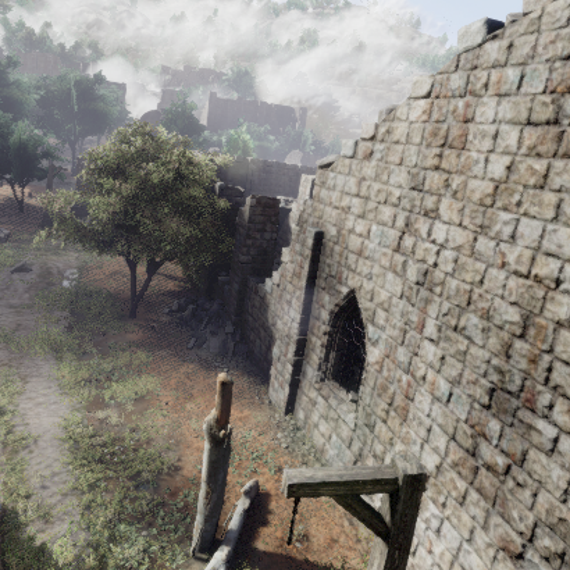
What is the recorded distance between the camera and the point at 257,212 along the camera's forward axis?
57.3 ft

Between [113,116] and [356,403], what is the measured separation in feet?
183

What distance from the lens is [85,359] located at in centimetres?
1592

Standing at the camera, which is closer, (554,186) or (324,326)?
(554,186)

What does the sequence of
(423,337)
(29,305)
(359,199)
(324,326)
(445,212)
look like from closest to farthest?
(445,212)
(423,337)
(359,199)
(324,326)
(29,305)

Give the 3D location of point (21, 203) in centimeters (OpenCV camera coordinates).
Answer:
(-2190, -683, 3544)

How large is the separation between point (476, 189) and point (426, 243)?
1604mm

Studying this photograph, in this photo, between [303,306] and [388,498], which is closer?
[388,498]

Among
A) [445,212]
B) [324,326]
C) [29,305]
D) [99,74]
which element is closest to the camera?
[445,212]

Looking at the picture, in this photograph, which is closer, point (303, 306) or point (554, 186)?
point (554, 186)

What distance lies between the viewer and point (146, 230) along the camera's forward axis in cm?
1716

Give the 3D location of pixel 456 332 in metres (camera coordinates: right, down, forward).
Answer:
(3.17, 0.82, 8.60)

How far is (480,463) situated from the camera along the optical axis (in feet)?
27.1

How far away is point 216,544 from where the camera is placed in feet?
32.3

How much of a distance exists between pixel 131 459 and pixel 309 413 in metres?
5.03

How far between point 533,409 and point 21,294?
2055cm

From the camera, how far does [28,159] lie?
1343 inches

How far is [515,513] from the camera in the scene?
7673 millimetres

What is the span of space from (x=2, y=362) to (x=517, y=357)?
49.3 feet

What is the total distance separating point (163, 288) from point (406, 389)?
666 inches

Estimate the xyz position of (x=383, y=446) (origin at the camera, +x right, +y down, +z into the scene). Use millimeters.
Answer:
(2167, 3532, 10685)

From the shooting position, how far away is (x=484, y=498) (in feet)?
26.9

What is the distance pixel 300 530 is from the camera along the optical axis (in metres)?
10.4
